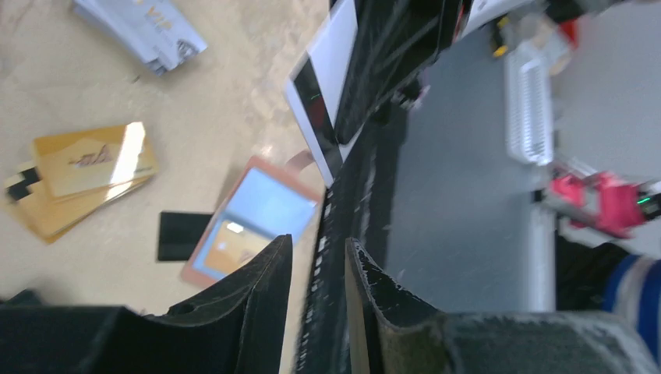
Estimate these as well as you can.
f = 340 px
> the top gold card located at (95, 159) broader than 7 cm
no
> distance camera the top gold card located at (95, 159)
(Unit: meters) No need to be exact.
0.31
